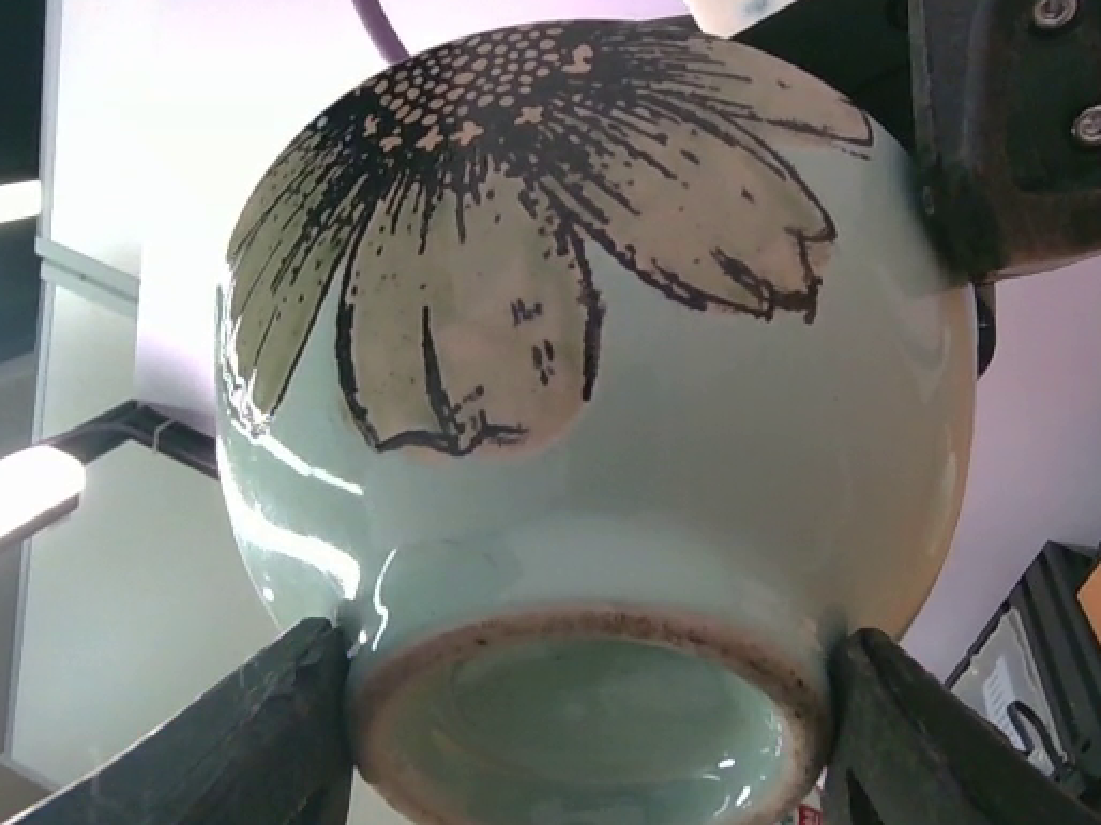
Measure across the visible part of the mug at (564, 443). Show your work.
Physical span ≈ 9.3 cm
Opposite edges: (219, 443), (969, 443)
Span in pixels = 969 - 219 = 750 px
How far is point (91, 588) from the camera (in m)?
1.210
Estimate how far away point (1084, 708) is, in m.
0.573
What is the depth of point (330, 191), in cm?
9.7
